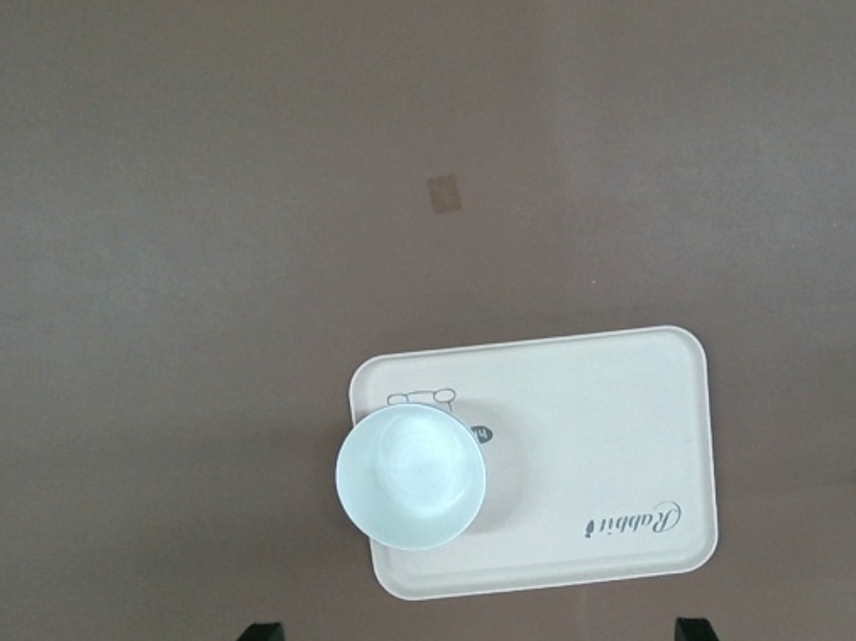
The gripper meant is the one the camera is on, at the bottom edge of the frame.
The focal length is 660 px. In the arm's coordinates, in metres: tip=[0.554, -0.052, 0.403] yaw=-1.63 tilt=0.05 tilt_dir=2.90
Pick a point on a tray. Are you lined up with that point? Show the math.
Tray: pixel (655, 413)
Where the gripper would land: (517, 390)
Error right in the picture ≈ 0.120 m
Error up in the picture ≈ -0.022 m
Picture right, in the arm's axes = (cos(yaw), sin(yaw)) = (cos(-1.63), sin(-1.63)) = (-0.059, -0.998)
Picture up, in the arm's axes = (-sin(yaw), cos(yaw)) = (0.998, -0.059)
Move = error right * picture right + error up * picture up = 0.120 * (-0.059, -0.998) + (-0.022) * (0.998, -0.059) = (-0.029, -0.118) m
New position = tip + move = (0.554, -0.052) + (-0.029, -0.118) = (0.525, -0.170) m
Length of the move = sqrt((-0.029)^2 + (-0.118)^2) = 0.122 m
Lined up (within 0.02 m)? 0.122 >= 0.02, so no
